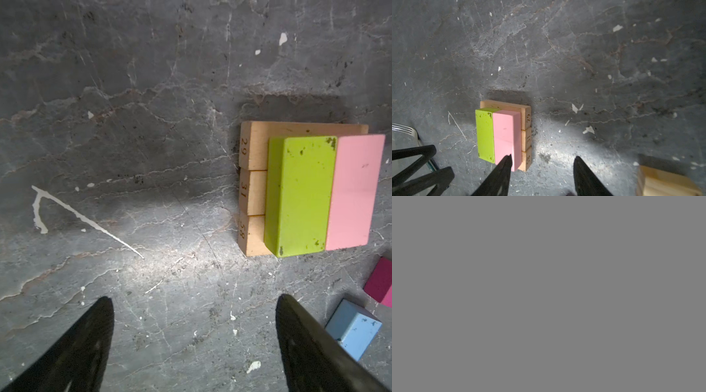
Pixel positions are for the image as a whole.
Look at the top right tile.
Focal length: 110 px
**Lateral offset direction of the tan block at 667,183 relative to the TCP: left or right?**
Right

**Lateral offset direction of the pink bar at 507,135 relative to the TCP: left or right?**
Left

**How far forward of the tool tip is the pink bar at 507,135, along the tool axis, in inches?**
1.1 in

